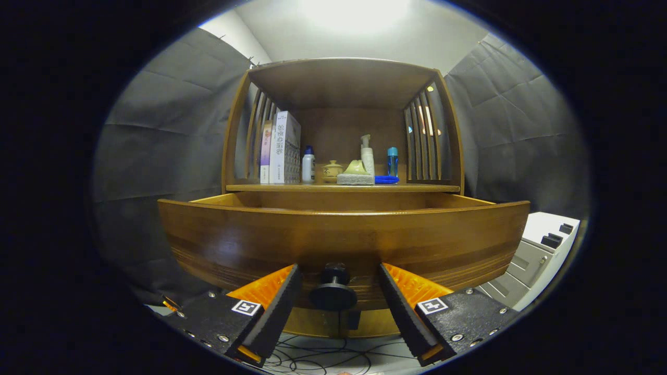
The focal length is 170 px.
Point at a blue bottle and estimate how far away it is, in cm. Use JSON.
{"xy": [392, 152], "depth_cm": 55.4}
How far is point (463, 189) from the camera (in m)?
0.306
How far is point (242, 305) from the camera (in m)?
0.061
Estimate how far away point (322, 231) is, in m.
0.141
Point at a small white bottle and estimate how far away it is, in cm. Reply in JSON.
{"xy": [309, 158], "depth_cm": 52.5}
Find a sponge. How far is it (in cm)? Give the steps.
Location: (346, 178)
Edge pixels: (337, 178), (374, 180)
Apparent size = √((374 − 337)² + (180 − 178)²) = 37 px
Physical size ≈ 7.2 cm
Distance = focal length × physical size / apparent size = 170 × 7.2 / 37 = 33.1 cm
